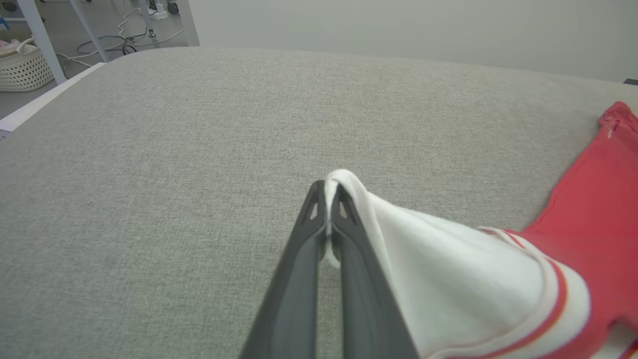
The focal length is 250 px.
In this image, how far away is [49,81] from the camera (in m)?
0.911

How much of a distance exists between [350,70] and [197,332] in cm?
30.9

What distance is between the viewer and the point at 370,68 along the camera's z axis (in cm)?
32.7

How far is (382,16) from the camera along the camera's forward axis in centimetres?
53.7

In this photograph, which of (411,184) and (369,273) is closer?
(369,273)

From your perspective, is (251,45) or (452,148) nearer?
(452,148)

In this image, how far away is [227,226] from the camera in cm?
16.2

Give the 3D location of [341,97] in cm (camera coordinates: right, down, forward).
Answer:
(2.5, -8.1, 26.4)

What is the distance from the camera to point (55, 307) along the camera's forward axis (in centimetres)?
12.8

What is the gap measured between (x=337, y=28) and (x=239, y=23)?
0.761 feet

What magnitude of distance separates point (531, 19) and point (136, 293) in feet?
2.645

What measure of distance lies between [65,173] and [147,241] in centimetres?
10.8

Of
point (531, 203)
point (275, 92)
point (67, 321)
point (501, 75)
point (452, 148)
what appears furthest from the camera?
point (501, 75)

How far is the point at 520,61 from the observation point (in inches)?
22.99

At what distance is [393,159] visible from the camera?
20.5 centimetres

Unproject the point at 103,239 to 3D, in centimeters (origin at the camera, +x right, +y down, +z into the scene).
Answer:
(-14.1, 4.4, 15.3)

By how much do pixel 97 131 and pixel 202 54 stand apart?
18.8cm

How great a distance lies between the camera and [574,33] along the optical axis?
525mm

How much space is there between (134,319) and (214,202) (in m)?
0.079

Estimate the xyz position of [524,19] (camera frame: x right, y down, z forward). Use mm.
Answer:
(460, -340, 517)

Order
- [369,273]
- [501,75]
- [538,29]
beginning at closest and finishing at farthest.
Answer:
1. [369,273]
2. [501,75]
3. [538,29]

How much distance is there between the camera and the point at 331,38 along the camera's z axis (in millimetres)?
580

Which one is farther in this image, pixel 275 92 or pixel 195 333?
pixel 275 92
